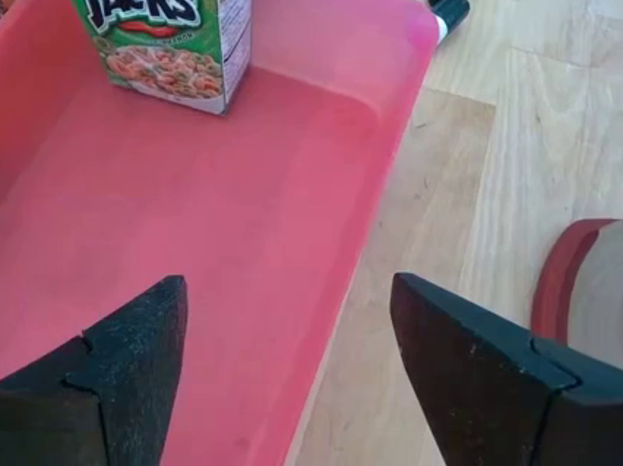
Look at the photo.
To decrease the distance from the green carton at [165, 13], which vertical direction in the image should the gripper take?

Up.

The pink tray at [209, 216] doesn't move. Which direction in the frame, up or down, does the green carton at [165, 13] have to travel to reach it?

Down.

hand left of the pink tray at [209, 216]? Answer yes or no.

No.

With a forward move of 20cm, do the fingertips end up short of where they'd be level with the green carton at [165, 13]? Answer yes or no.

No.

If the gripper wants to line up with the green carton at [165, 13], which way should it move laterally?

Left.

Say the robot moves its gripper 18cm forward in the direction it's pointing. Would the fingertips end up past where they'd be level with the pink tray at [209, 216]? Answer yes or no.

Yes.

